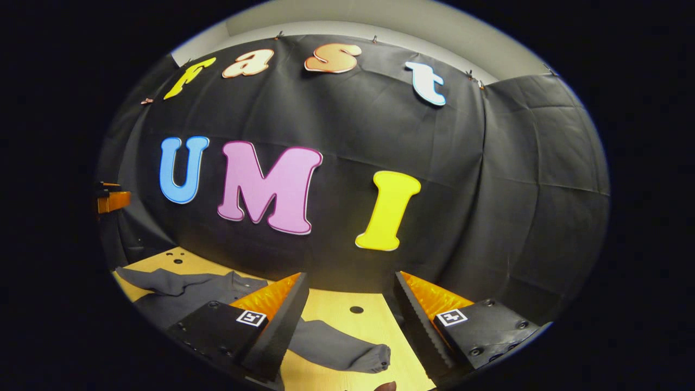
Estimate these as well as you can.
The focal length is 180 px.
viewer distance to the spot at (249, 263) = 581mm
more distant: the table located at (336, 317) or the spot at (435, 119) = The spot at (435, 119)
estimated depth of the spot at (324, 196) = 533mm
